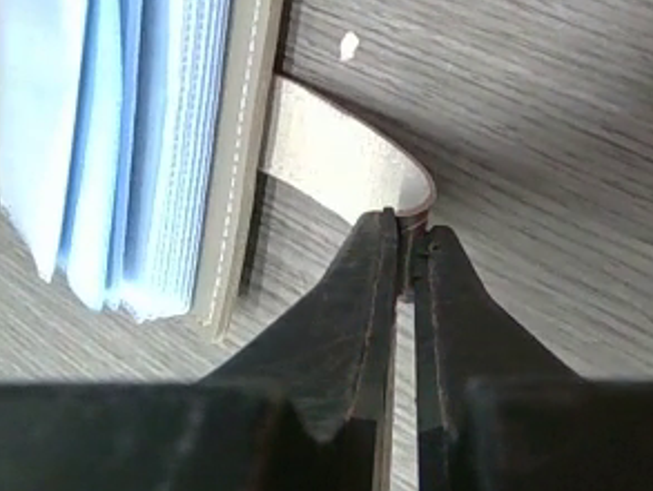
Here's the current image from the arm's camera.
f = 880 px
> Work out how far the surface at (337, 195) is from the surface at (255, 362).
9.0 centimetres
> From the camera's point of view, which is nearer: the surface at (518, 335) or the surface at (337, 195)?
the surface at (518, 335)
> Which is the more distant of the surface at (255, 362) and the surface at (203, 159)?
the surface at (203, 159)
> What's the depth of the surface at (544, 260) in this frame?
15.2 centimetres
> What distance is the surface at (489, 1) from the camera at?
14.2 centimetres
> Does the surface at (605, 7) sit beyond the 6 centimetres mark from the camera? Answer yes or no.
yes
